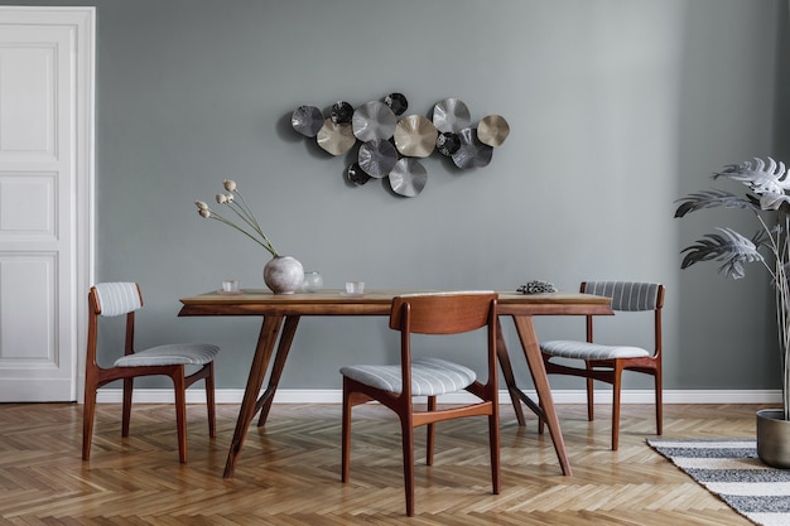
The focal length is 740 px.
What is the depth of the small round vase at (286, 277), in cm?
324.6
